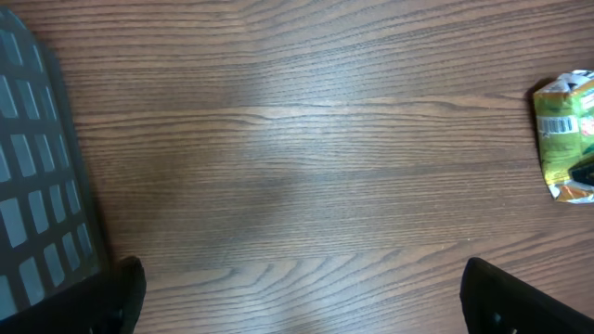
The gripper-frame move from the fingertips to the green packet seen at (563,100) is 265 mm right, 2 mm up and 227 mm forward.
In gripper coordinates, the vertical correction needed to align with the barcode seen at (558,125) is 24 mm down.
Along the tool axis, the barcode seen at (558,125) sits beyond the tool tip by 226 mm.
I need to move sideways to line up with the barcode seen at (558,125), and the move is 268 mm right.
